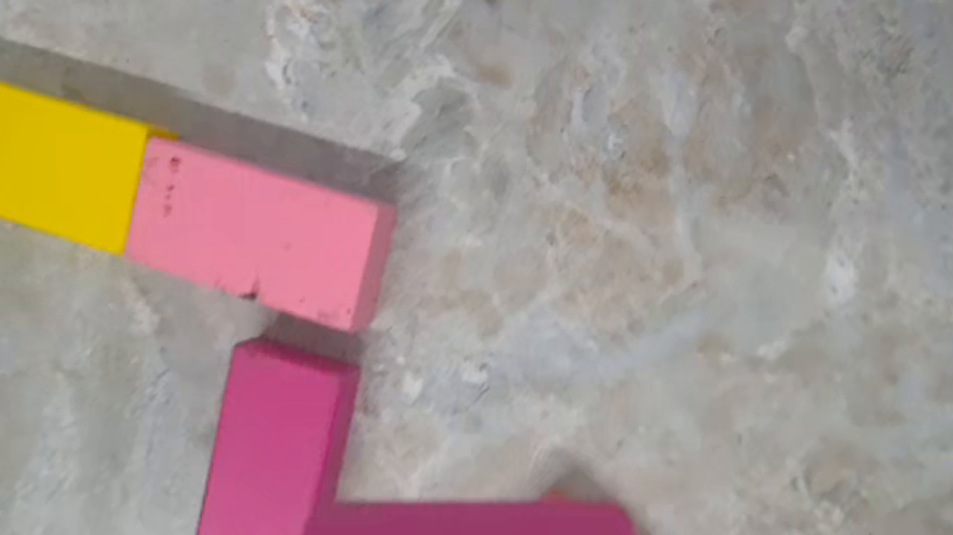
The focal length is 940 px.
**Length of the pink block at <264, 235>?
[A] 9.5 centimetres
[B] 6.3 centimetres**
B

